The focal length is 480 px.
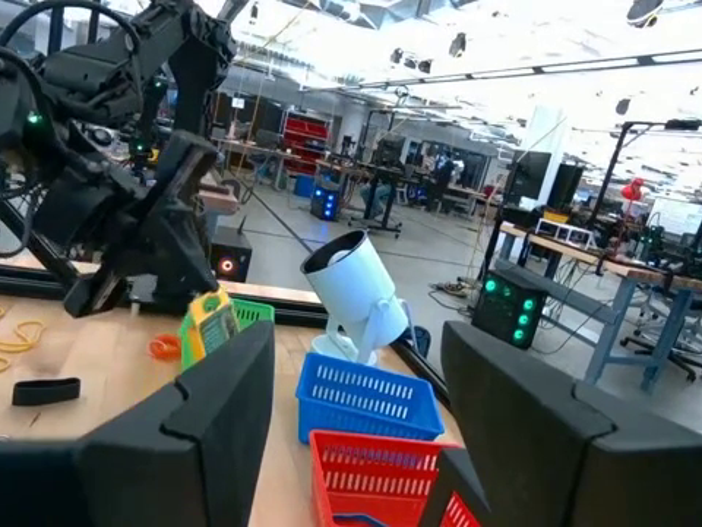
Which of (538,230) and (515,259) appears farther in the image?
(515,259)

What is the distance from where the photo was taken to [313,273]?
656 mm

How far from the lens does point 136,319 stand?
26.28 inches

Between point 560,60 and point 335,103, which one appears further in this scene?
point 335,103

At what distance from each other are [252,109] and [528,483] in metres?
5.25

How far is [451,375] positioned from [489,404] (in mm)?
17

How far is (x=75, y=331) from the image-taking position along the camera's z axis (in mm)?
592

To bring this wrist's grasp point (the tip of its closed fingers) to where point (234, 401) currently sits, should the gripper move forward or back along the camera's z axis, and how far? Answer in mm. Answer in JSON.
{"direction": "back", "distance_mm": 40}

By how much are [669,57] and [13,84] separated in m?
4.91

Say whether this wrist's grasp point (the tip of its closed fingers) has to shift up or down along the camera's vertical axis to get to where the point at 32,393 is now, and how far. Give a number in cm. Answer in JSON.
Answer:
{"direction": "down", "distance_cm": 10.7}

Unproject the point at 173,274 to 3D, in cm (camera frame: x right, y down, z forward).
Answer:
(-14.6, 0.9, 38.0)

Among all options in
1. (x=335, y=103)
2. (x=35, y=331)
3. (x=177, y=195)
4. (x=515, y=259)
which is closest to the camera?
(x=177, y=195)

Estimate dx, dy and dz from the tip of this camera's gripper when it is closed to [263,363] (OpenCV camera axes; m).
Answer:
(-0.020, 0.001, -0.021)

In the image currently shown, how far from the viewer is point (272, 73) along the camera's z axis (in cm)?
493.4

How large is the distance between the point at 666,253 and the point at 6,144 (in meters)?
3.75

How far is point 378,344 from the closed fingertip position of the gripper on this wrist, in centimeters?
57.9

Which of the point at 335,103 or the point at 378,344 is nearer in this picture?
the point at 378,344

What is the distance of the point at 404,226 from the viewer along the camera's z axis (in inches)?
218.11

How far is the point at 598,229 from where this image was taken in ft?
11.34

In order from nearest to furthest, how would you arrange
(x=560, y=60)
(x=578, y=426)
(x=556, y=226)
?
1. (x=578, y=426)
2. (x=556, y=226)
3. (x=560, y=60)

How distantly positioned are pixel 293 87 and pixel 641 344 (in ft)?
13.02

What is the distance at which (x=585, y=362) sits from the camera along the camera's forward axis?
3.50 meters

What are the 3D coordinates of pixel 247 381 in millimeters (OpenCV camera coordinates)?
(-17, 19, 78)

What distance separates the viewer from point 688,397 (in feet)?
11.17

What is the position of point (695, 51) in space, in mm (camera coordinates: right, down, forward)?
(2694, -1659, 3884)

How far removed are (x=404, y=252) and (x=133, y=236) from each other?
4.56 m

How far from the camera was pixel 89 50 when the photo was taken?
42.5 centimetres
